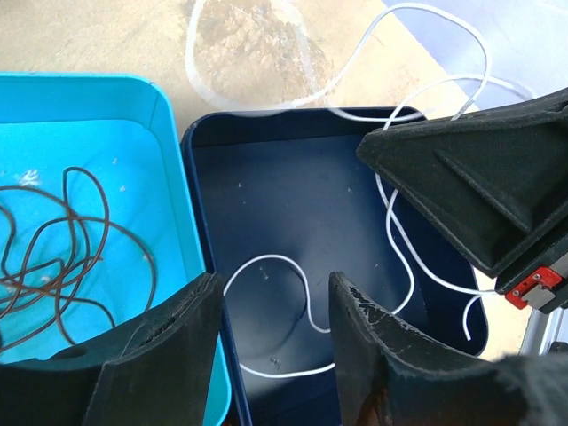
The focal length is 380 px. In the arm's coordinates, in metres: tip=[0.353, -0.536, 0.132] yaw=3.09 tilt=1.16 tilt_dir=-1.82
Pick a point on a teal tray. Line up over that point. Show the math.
Teal tray: at (19, 98)
Where the gripper would land: (209, 299)
Error right in the image: about -0.112 m
Error up in the image: about 0.091 m
Image right, in the arm's axes = (cos(yaw), sin(yaw)) = (cos(3.09), sin(3.09)) = (-0.999, 0.052)
Image up, in the arm's axes = (-sin(yaw), cos(yaw)) = (-0.052, -0.999)
Move = error right * image right + error up * image up = -0.112 * (-0.999, 0.052) + 0.091 * (-0.052, -0.999) = (0.107, -0.097) m
New position = tip + move = (0.353, -0.536) + (0.107, -0.097) = (0.460, -0.633) m
Length of the move = sqrt(0.107^2 + (-0.097)^2) = 0.144 m
Lined up to begin with (within 0.02 m)? 0.144 >= 0.02, so no
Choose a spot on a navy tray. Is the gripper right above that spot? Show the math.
Navy tray: at (294, 186)
Where the gripper would land: (209, 299)
Error right in the image: about 0.058 m
Error up in the image: about 0.085 m
Image right, in the arm's axes = (cos(yaw), sin(yaw)) = (cos(3.09), sin(3.09)) = (-0.999, 0.052)
Image up, in the arm's axes = (-sin(yaw), cos(yaw)) = (-0.052, -0.999)
Move = error right * image right + error up * image up = 0.058 * (-0.999, 0.052) + 0.085 * (-0.052, -0.999) = (-0.062, -0.082) m
New position = tip + move = (0.353, -0.536) + (-0.062, -0.082) = (0.291, -0.618) m
Length of the move = sqrt((-0.062)^2 + (-0.082)^2) = 0.103 m
Lined up (within 0.02 m)? 0.103 >= 0.02, so no
